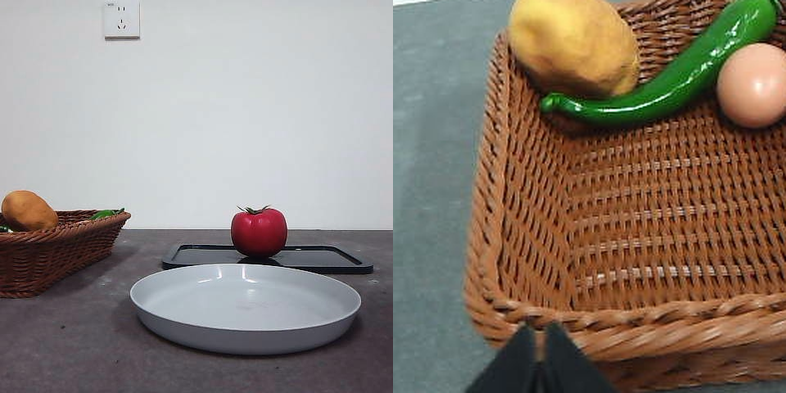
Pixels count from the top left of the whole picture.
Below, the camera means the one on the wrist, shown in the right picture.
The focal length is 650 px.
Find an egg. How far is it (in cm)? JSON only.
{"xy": [757, 83], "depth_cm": 35.1}
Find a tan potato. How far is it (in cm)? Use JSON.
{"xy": [573, 40], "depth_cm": 35.5}
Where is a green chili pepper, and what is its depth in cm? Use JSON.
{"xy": [680, 76], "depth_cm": 38.7}
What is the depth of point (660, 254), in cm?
30.1
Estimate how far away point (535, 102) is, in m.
0.37
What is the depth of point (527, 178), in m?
0.31
